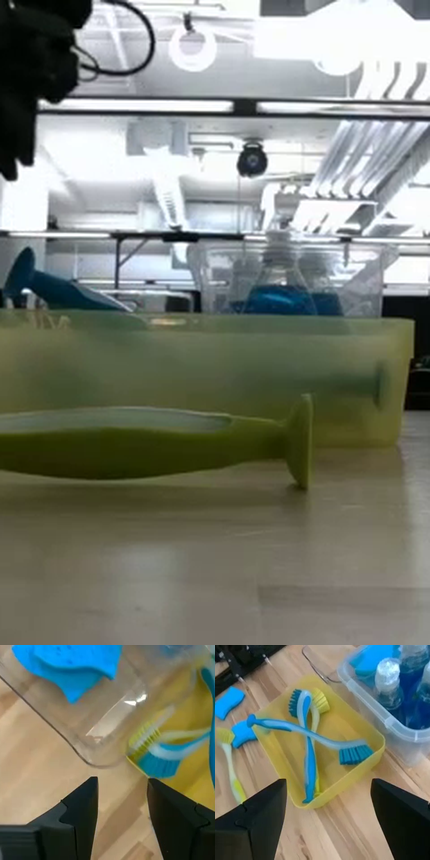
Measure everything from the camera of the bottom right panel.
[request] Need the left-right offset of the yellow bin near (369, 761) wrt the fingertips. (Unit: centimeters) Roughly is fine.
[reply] It's 8 cm right.
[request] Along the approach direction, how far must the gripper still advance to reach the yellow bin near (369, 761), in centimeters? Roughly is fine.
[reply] Roughly 20 cm.
